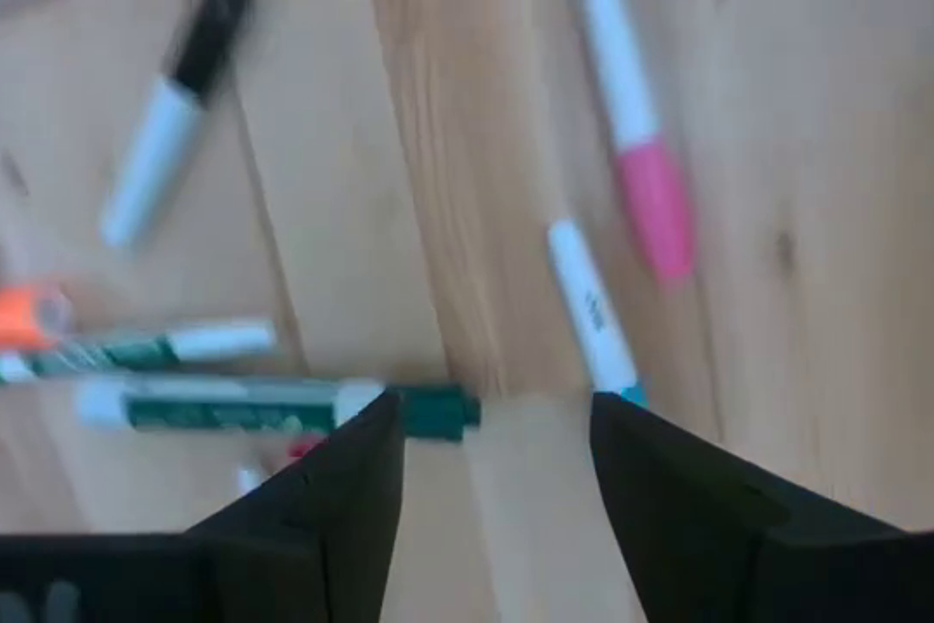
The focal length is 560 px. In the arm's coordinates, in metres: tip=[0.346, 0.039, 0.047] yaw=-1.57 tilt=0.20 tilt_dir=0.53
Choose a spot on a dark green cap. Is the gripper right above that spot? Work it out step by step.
Dark green cap: pixel (438, 412)
Going straight down, the gripper lands at: (498, 340)
Offset right in the picture ≈ -0.016 m
Offset up in the picture ≈ -0.019 m
Picture right, in the arm's axes = (cos(yaw), sin(yaw)) = (cos(-1.57), sin(-1.57)) = (0.001, -1.000)
Picture up, in the arm's axes = (-sin(yaw), cos(yaw)) = (1.000, 0.001)
Move = offset right × picture right + offset up × picture up = -0.016 × (0.001, -1.000) + (-0.019) × (1.000, 0.001) = (-0.019, 0.016) m
New position = tip + move = (0.346, 0.039) + (-0.019, 0.016) = (0.327, 0.055) m
Length of the move = √((-0.019)² + 0.016²) = 0.025 m
Lined up (within 0.02 m)? 0.025 ≥ 0.02, so no
